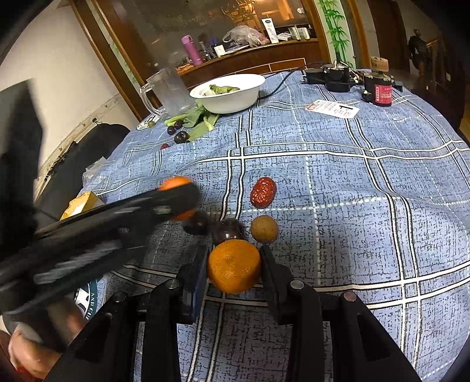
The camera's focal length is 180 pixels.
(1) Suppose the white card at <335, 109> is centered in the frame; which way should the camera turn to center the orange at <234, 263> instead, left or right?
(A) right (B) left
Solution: B
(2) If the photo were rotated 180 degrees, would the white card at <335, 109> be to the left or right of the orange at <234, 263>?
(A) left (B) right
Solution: A
